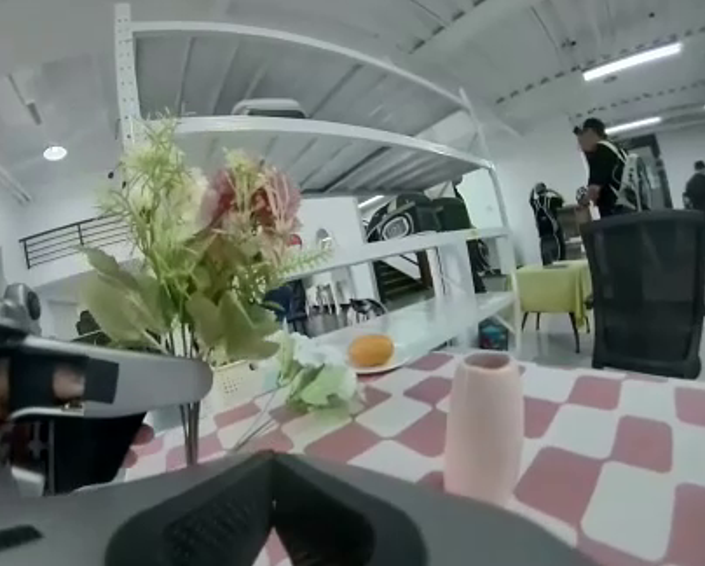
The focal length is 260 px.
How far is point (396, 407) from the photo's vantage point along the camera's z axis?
1.173 ft

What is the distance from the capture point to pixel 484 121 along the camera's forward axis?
366.1 centimetres

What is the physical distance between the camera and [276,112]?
91.5 cm

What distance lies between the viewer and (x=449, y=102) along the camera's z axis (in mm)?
1576

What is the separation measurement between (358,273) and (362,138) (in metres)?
3.233

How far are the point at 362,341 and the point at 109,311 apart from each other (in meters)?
0.463

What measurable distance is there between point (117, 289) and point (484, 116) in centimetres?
459.5

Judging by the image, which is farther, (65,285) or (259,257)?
(65,285)

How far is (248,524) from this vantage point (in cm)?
6.6

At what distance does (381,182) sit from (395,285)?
3130 millimetres

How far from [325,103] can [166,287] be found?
1550 mm

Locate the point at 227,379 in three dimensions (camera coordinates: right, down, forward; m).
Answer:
(-0.293, 0.230, 0.552)

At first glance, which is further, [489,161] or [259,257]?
[489,161]

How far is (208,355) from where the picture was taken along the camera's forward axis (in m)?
0.141

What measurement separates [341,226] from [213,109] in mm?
3287

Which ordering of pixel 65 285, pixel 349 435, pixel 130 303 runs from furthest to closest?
pixel 65 285 → pixel 349 435 → pixel 130 303

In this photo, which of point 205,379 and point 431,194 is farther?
point 431,194

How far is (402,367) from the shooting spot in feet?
1.639

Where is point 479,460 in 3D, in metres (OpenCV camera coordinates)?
(0.091, 0.113, 0.153)

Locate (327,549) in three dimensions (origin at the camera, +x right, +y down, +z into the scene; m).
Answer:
(-0.003, 0.085, 0.060)

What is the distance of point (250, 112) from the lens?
854 mm

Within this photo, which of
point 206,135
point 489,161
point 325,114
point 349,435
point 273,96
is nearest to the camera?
point 349,435

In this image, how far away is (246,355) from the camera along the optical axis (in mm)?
148
